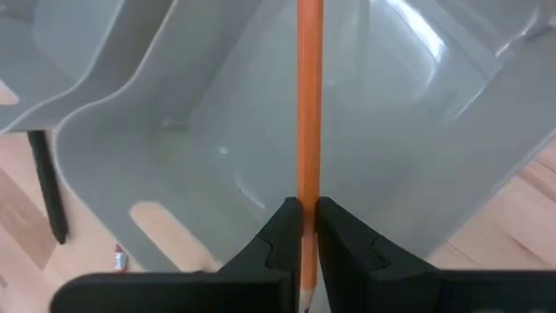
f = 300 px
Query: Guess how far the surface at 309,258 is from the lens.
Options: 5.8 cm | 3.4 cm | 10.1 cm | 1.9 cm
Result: 10.1 cm
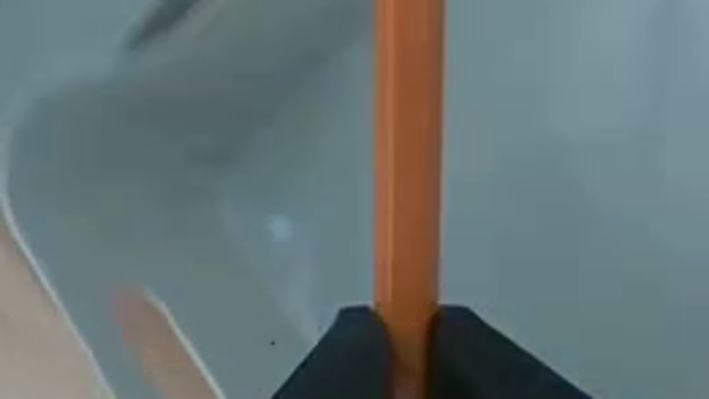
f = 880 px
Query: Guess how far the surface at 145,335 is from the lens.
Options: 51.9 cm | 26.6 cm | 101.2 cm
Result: 26.6 cm
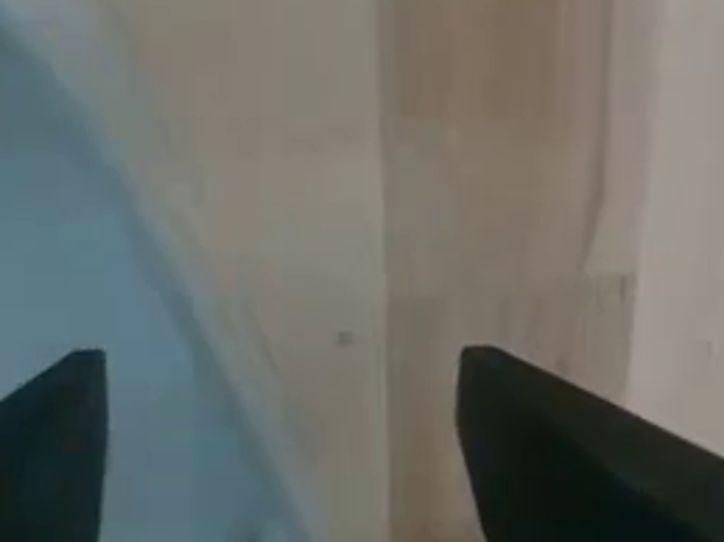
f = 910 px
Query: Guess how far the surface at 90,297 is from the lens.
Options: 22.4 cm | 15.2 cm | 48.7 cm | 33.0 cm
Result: 15.2 cm
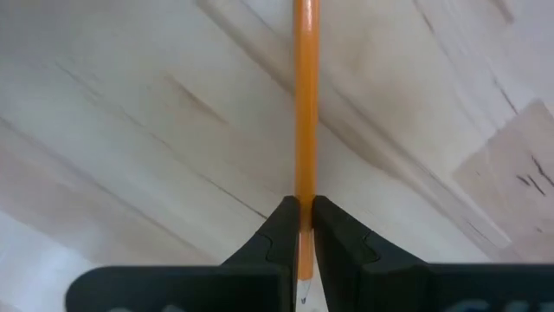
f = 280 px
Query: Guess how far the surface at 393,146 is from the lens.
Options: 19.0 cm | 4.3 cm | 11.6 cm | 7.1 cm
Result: 11.6 cm
